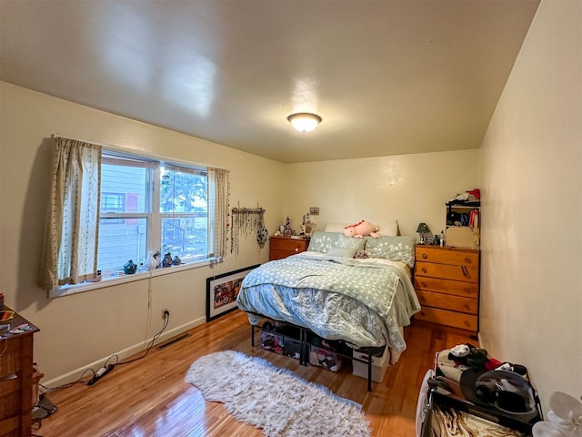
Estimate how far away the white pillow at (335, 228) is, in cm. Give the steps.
Endpoints: (325, 226), (344, 228)
Real size ~ 30.4 cm
Apparent size = sqrt((344 - 325)**2 + (228 - 226)**2) = 19 px
Focal length ~ 260 px
Distance = focal length * real size / apparent size = 260 * 30.4 / 19 = 416.0 cm
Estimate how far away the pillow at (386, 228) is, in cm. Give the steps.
Endpoints: (371, 222), (397, 221)
Real size ~ 38.8 cm
Apparent size = sqrt((397 - 371)**2 + (222 - 221)**2) = 26 px
Distance = focal length * real size / apparent size = 260 * 38.8 / 26 = 388.0 cm
